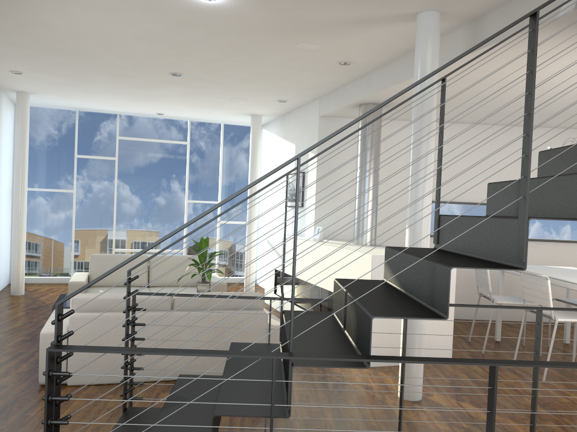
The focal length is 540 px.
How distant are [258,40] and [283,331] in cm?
243

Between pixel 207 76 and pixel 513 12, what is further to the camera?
pixel 207 76

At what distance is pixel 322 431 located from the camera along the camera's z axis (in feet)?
9.18

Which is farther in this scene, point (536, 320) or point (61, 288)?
point (61, 288)

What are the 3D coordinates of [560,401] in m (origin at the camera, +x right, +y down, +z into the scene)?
(1.75, 1.19, 3.44)

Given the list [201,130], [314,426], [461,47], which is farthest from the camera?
[201,130]

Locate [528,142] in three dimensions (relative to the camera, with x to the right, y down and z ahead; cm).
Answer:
(77, -23, 172)

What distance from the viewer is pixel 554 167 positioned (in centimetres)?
250

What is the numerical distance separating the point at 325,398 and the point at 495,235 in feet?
5.87

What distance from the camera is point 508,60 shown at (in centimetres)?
354

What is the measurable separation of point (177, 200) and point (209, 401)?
233 inches

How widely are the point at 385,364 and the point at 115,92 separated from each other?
423 cm

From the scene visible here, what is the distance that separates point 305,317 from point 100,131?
6017 mm

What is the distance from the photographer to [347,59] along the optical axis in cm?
440

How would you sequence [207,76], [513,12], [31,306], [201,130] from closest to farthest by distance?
[513,12]
[207,76]
[31,306]
[201,130]

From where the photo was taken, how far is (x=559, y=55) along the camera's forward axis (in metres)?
3.41

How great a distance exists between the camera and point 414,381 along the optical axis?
131 inches

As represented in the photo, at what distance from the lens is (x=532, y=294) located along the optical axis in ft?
13.4

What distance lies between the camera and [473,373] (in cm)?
396

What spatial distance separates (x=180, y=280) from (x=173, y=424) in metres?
4.16

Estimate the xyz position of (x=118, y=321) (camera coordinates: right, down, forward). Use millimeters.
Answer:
(-1076, 668, 3372)

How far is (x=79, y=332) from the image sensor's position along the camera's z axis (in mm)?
3302
